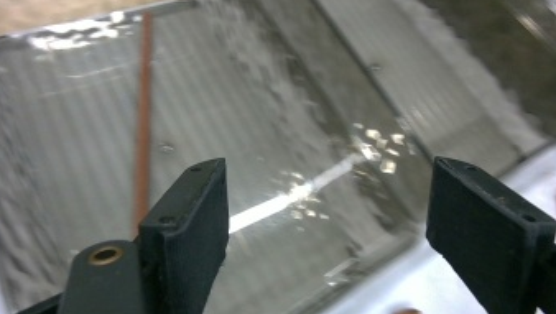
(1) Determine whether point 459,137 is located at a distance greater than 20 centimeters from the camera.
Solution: Yes.
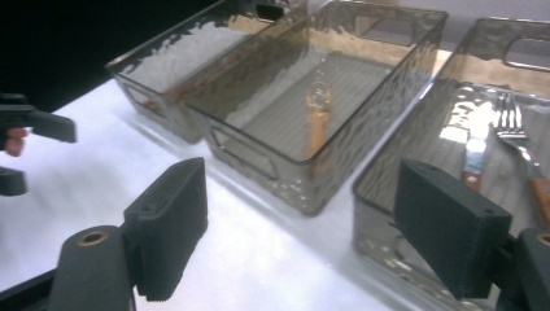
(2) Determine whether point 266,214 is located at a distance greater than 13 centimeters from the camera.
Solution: Yes.
